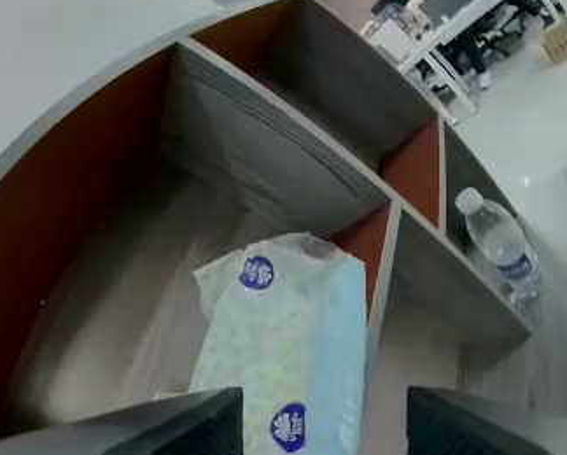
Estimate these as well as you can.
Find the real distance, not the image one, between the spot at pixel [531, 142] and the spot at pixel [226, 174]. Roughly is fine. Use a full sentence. The Euclidean distance from the spot at pixel [531, 142] to the spot at pixel [226, 174] measures 236 centimeters.
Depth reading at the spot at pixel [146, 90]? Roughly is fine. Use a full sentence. From where the picture was taken, the spot at pixel [146, 90] is about 18 centimeters away.
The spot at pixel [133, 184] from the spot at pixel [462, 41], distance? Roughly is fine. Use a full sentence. The real-world distance between the spot at pixel [133, 184] and the spot at pixel [462, 41] is approximately 355 centimeters.
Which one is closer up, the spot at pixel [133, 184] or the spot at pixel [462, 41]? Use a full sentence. Between the spot at pixel [462, 41] and the spot at pixel [133, 184], the nearer to the camera turns out to be the spot at pixel [133, 184].
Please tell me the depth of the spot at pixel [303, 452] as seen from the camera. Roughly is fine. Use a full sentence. In this image, the depth of the spot at pixel [303, 452] is roughly 9 centimeters.
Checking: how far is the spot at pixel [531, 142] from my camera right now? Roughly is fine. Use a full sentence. The z-distance from the camera to the spot at pixel [531, 142] is 149 centimeters.
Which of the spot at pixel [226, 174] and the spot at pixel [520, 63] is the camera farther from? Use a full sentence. Of the spot at pixel [226, 174] and the spot at pixel [520, 63], the one sitting further away is the spot at pixel [520, 63].
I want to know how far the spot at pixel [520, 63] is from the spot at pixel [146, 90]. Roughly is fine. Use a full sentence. The vector from the spot at pixel [520, 63] to the spot at pixel [146, 90] has a length of 387 centimeters.
